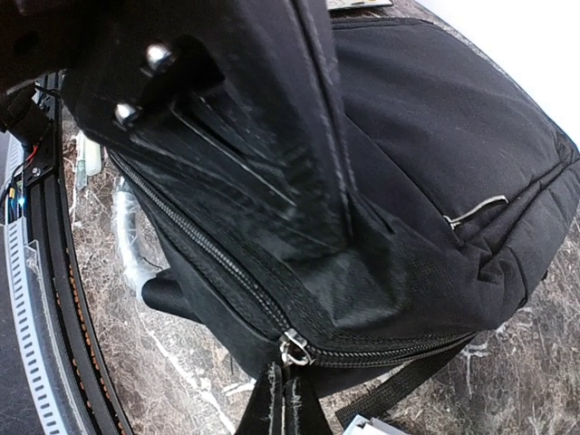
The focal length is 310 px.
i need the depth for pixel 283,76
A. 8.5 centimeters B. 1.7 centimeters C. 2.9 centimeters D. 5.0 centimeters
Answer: D
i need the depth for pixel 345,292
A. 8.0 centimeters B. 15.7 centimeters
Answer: A
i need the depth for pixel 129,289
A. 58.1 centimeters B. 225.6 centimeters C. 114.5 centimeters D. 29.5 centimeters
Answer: D
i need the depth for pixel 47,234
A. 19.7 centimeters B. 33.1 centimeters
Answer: B
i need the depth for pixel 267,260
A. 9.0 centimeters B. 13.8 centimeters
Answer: A
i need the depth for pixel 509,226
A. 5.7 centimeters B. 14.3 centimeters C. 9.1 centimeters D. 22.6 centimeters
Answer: B
